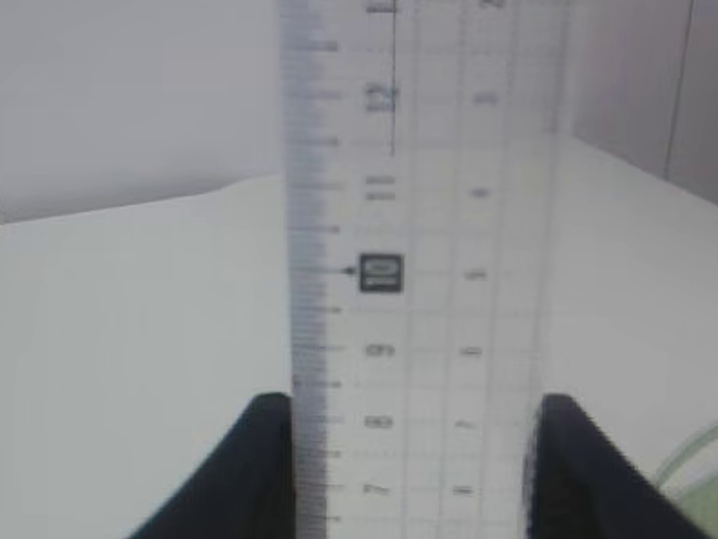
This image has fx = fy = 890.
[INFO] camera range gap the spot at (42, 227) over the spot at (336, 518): 681 mm
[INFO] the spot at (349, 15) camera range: 93 mm
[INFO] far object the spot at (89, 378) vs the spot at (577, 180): The spot at (577, 180)
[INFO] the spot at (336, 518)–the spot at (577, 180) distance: 828 mm
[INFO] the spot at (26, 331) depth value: 647 mm
